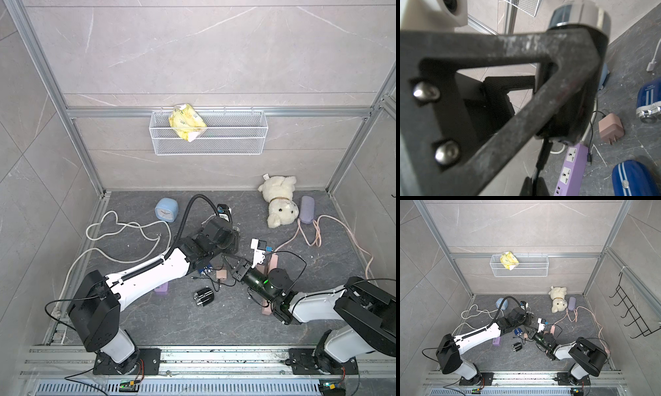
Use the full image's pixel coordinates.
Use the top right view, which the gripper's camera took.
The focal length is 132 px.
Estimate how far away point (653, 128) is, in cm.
22.1
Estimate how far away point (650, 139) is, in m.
0.216
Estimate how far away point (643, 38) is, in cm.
34.4
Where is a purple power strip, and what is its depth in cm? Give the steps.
Pixel: (572, 172)
Opposite edges: (559, 177), (580, 183)
Size in the image = sqrt((580 - 559)^2 + (183 - 177)^2) = 22 px
Real size ≈ 5.5 cm
Distance = focal length * real size / size in the image = 132 * 5.5 / 22 = 33.0 cm
